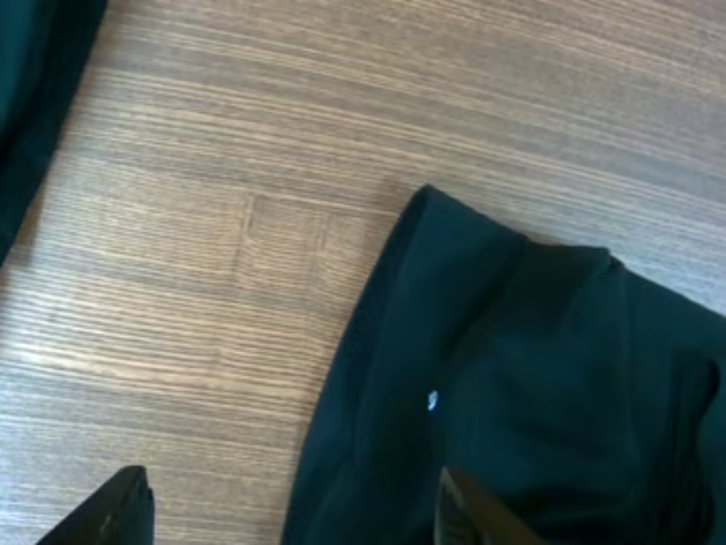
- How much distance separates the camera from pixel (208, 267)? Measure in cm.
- 30.3 cm
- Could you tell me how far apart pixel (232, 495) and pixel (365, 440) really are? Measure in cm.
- 6.9 cm
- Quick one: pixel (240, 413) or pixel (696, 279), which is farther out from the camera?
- pixel (696, 279)
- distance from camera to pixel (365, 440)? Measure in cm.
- 31.8 cm
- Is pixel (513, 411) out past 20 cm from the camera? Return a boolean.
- true
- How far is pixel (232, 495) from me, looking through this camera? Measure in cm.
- 31.4 cm
